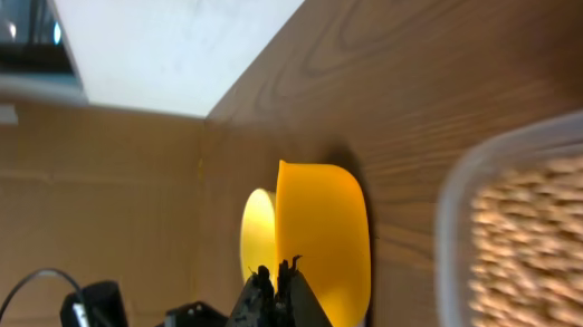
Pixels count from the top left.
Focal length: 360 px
The actual distance between the point at (175, 214) and the point at (421, 71) is close to ninety-two centimetres.
Taking depth into account, the point at (118, 107) and the point at (531, 305) are one hundred ten centimetres apart.
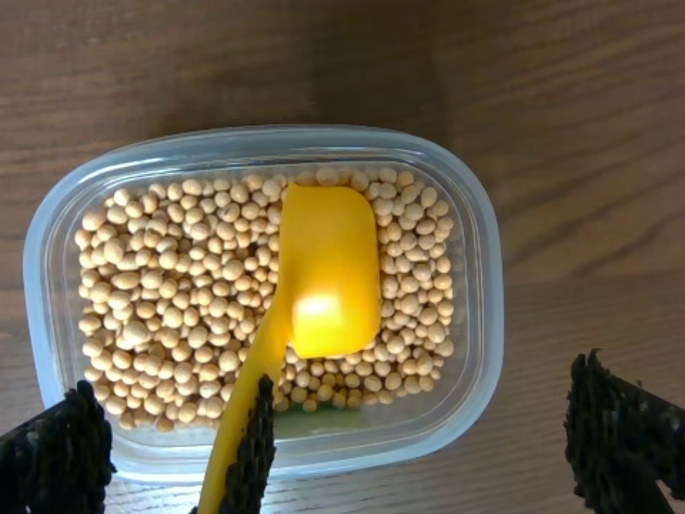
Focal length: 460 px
The actual distance between the point at (373, 409) and the point at (204, 387) is close to six centimetres.
Taking depth into account, the point at (96, 54) and the point at (617, 361) are thirty centimetres apart.
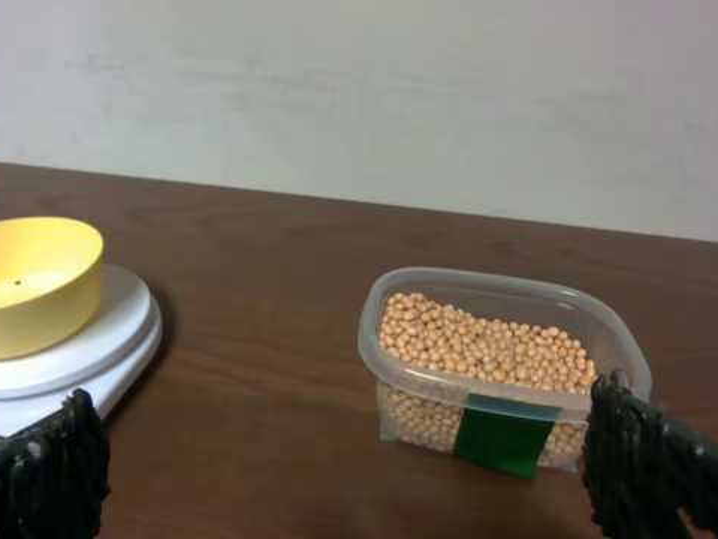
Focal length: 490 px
The actual distance between the point at (293, 174) and the point at (554, 101) is close to thirty centimetres.
Taking depth into account, the point at (379, 286) and the point at (141, 514) are nineteen centimetres apart.
